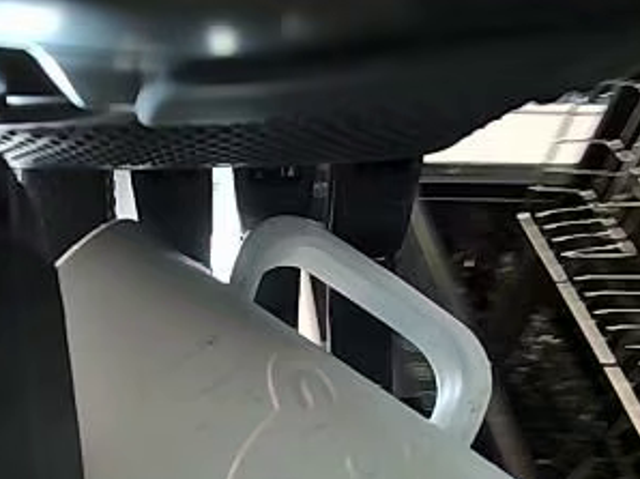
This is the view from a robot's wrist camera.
Is distance camera to the surface at 157,157 smaller than 6 in? Return a boolean.
True
How far back from the lens is the surface at 467,129? Round it.
~3 in
Tell me the distance from the camera to the surface at 411,20. Round it.
~2 in
Guess how far the surface at 411,168 is from the lens. Round it.
~5 in
